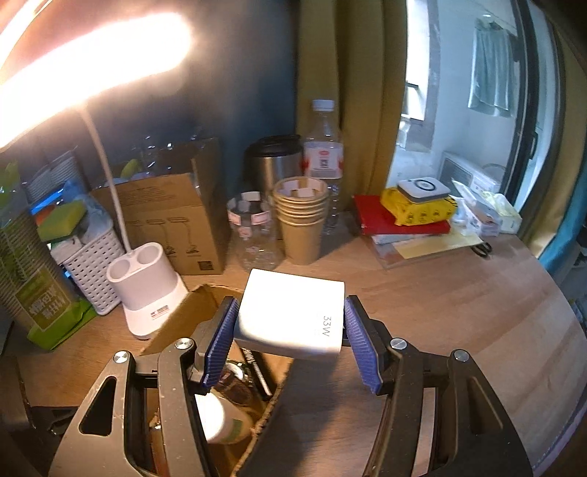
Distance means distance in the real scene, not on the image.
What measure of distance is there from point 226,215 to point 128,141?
0.216 m

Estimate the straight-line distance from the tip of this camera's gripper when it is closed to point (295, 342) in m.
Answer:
0.033

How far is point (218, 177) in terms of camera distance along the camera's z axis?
1.071 feet

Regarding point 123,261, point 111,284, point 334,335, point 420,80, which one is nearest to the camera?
point 334,335

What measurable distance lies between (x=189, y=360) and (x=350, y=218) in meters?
0.407

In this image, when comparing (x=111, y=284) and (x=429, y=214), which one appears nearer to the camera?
(x=111, y=284)

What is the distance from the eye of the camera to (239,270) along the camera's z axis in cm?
34.1

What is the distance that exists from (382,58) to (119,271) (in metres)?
0.500

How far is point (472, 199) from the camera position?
0.359m

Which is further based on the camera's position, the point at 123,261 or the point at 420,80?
the point at 420,80

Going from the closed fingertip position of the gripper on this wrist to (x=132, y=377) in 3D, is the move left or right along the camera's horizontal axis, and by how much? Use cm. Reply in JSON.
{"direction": "left", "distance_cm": 5.7}

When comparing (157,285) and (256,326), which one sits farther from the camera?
(157,285)

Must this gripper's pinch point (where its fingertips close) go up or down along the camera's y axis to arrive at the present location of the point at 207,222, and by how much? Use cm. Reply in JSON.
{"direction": "up", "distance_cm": 5.9}

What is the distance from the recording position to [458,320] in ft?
0.772

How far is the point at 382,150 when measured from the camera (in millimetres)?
369

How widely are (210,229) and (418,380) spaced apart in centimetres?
27.8

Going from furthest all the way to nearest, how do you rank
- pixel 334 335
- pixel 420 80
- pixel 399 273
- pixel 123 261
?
pixel 420 80 → pixel 399 273 → pixel 123 261 → pixel 334 335

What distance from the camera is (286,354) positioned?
0.102 meters

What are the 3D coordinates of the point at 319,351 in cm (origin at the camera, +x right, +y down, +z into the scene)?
(1.4, 5.2, 9.7)

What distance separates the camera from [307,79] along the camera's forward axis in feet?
0.896

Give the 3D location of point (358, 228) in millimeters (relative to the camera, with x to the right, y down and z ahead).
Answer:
(127, -21, 407)

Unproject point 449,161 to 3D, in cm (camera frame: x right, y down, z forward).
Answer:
(159.6, -78.9, 175.8)

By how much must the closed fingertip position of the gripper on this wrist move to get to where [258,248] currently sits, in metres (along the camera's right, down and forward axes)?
(-0.043, -0.026, 0.172)

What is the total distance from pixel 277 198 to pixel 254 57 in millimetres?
214

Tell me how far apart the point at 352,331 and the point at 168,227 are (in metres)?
0.267

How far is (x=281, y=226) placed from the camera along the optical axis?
12.21 inches

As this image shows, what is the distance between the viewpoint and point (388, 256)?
0.345 metres
